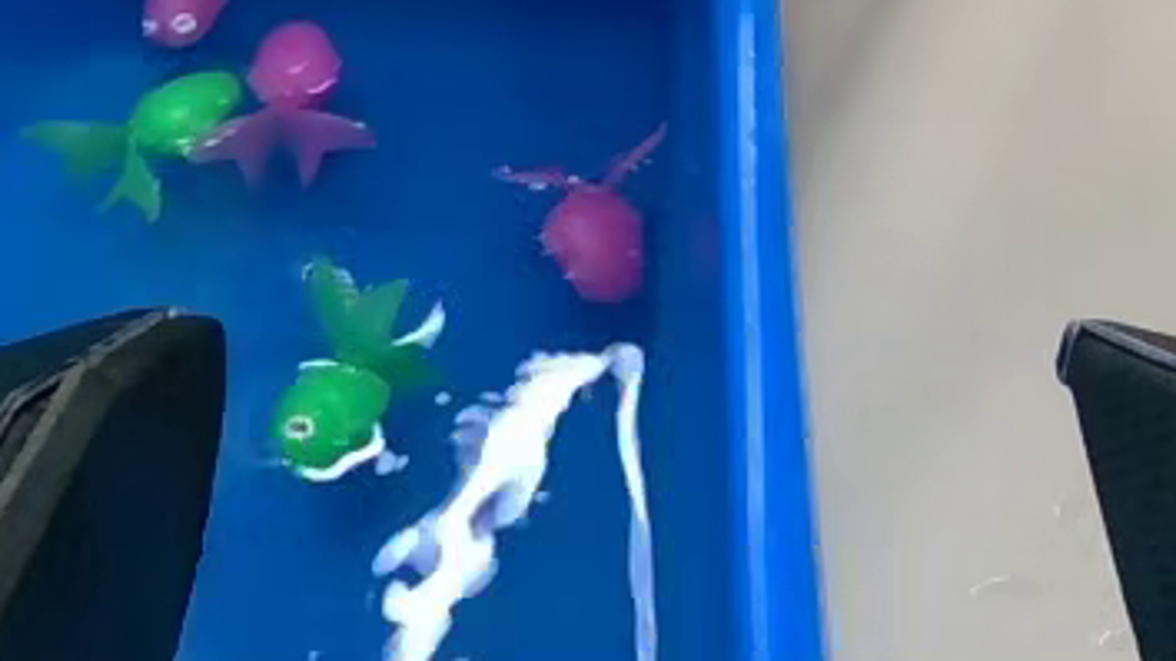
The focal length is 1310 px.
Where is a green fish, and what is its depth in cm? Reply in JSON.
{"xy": [330, 413], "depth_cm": 20.2}
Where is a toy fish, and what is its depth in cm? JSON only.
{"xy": [294, 78], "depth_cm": 24.0}
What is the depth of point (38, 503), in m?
0.063
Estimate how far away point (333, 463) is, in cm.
20.3
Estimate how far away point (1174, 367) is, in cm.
8.3
